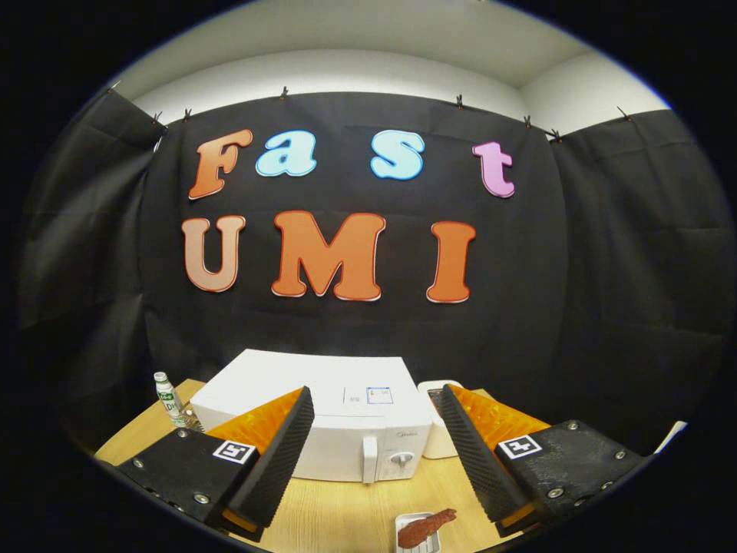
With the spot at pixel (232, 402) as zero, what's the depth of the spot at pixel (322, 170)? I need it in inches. The camera's distance to the spot at pixel (322, 170) is greater than its distance to the spot at pixel (232, 402) by 17.6 in.
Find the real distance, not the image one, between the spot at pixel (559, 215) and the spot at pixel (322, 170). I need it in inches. The distance of the spot at pixel (559, 215) from the spot at pixel (322, 170) is about 37.0 in.
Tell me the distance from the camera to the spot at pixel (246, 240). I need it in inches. The spot at pixel (246, 240) lies at roughly 29.5 in from the camera.
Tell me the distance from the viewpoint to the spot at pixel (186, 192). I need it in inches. The distance from the camera to the spot at pixel (186, 192) is 29.0 in.
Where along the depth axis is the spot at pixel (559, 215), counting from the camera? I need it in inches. In this image, the depth of the spot at pixel (559, 215) is roughly 31.1 in.
